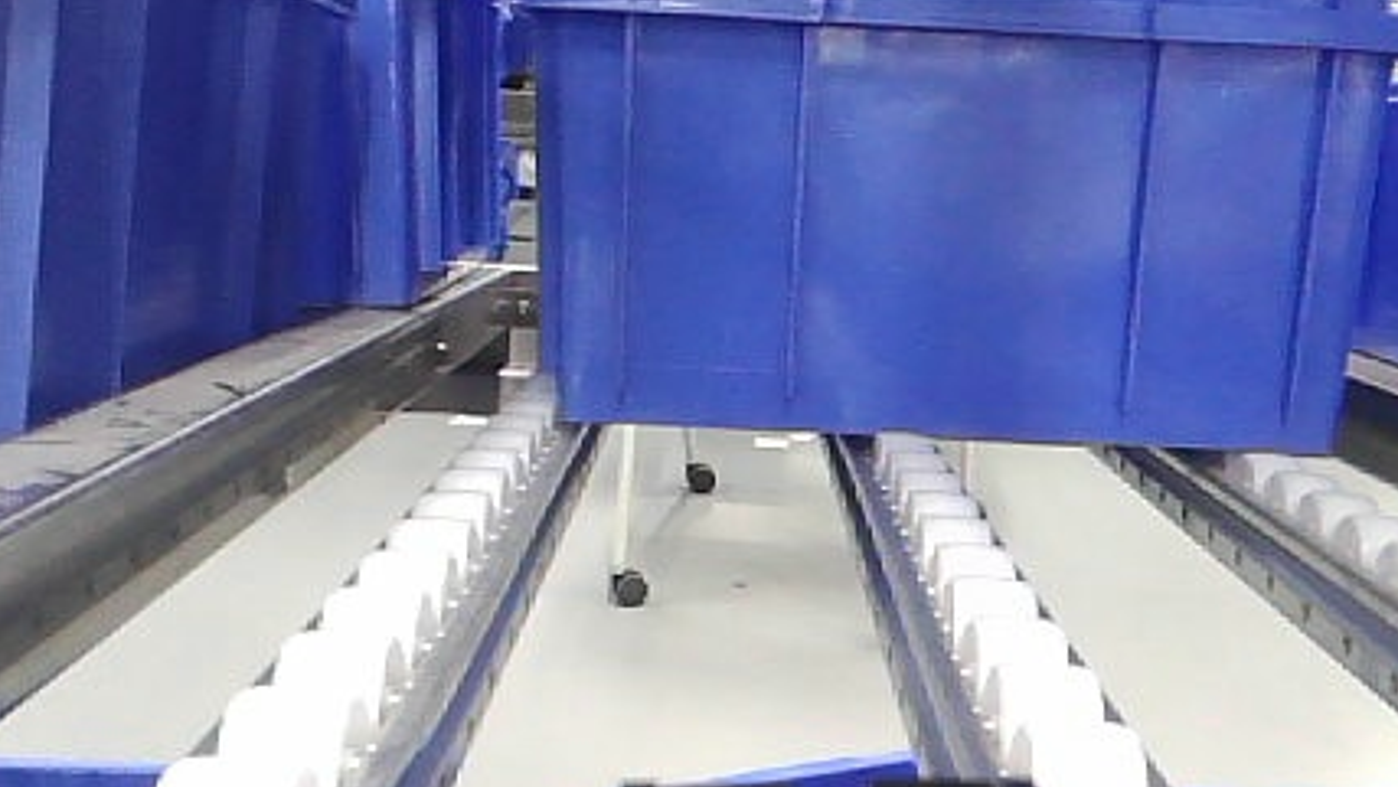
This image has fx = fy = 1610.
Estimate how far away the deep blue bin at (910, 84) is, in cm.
62.1
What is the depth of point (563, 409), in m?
0.66
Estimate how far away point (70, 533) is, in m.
0.38
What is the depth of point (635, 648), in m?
2.22
